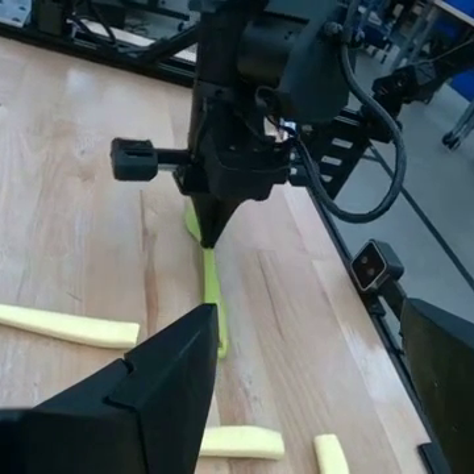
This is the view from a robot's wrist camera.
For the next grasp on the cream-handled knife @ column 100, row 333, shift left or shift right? The answer is left.
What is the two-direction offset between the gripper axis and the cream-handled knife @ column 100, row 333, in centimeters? You'd move 12.7 cm to the left and 10.7 cm down.
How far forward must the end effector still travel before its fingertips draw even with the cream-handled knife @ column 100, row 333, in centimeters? 16.1 cm.
